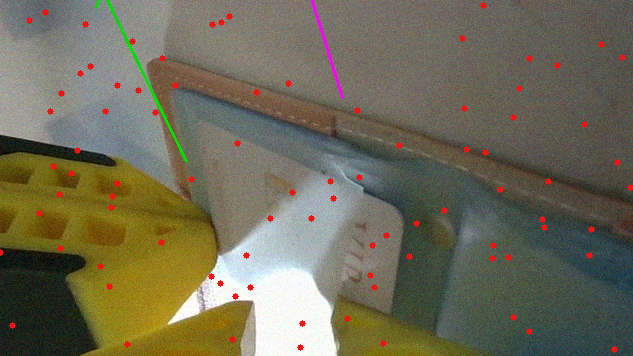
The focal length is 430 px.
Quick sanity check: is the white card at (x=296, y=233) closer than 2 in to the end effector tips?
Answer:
Yes
